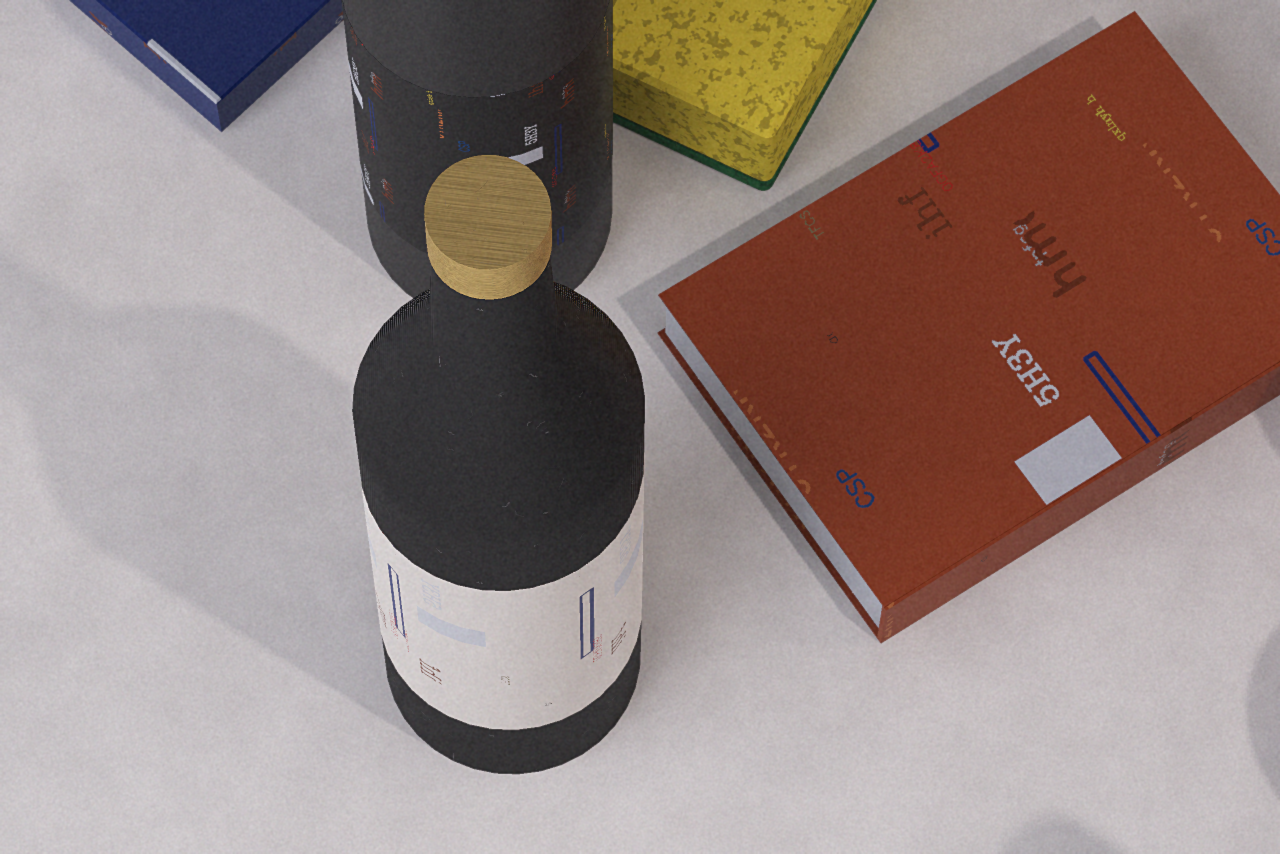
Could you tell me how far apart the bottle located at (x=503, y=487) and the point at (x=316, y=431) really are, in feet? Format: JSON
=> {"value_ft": 0.8}
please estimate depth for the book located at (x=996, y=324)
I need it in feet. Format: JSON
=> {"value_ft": 4.5}
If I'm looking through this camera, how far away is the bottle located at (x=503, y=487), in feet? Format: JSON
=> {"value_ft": 3.8}
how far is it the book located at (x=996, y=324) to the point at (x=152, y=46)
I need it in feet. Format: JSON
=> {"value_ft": 0.9}
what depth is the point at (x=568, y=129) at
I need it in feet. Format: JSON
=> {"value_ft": 4.3}
